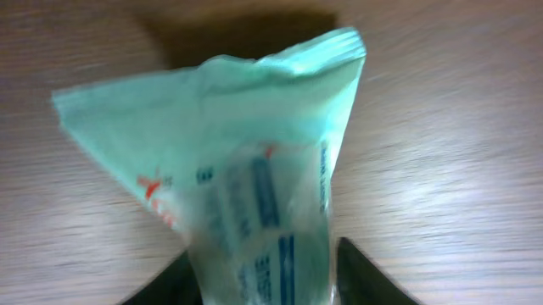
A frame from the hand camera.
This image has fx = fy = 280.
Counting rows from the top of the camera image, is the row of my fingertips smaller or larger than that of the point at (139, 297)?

smaller

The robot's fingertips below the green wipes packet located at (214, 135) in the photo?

yes

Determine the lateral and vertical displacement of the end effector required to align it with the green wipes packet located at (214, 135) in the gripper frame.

1.7 cm left, 3.9 cm up

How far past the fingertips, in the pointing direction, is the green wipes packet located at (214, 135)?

1.0 cm

